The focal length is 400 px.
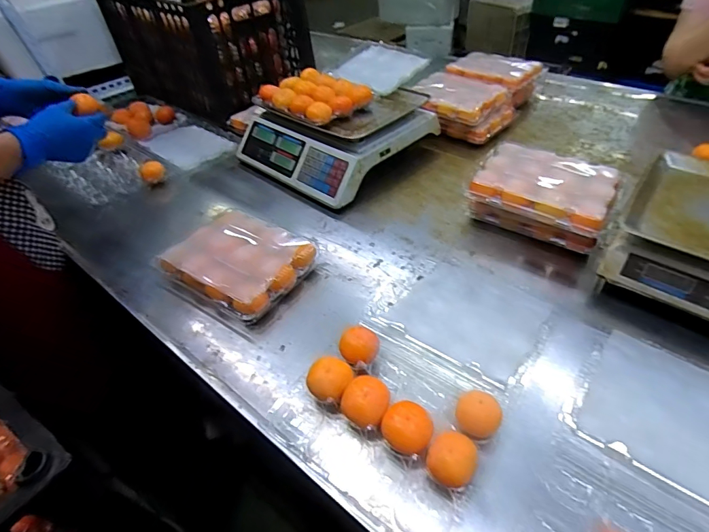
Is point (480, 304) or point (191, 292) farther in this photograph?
point (191, 292)

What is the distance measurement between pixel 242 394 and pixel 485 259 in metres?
0.40

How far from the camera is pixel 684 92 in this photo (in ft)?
3.46

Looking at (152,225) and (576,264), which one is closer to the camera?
(576,264)

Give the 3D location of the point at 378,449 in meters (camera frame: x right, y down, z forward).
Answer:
(0.027, 0.195, 0.428)

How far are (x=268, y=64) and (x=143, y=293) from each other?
68.3cm

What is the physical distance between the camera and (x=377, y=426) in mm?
425

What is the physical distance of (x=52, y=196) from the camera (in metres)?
0.80

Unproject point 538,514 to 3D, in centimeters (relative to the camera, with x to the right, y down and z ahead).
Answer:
(17.5, 23.6, 36.7)

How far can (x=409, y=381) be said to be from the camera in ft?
1.56

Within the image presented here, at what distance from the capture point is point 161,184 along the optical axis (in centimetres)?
88.7

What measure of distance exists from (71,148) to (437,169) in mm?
630

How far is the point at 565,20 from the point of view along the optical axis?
1770 mm

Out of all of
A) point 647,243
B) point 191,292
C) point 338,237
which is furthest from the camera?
point 338,237

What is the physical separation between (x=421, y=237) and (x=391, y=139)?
217 mm

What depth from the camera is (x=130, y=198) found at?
854 mm

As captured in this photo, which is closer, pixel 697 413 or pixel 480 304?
pixel 697 413

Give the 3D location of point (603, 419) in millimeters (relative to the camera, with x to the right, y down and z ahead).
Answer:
(276, 170, 421)

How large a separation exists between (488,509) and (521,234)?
0.41m

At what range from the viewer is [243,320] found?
574 mm

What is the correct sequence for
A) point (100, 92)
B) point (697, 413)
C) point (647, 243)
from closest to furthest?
point (697, 413) → point (647, 243) → point (100, 92)

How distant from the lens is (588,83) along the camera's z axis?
3.591ft

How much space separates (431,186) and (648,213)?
0.37 metres
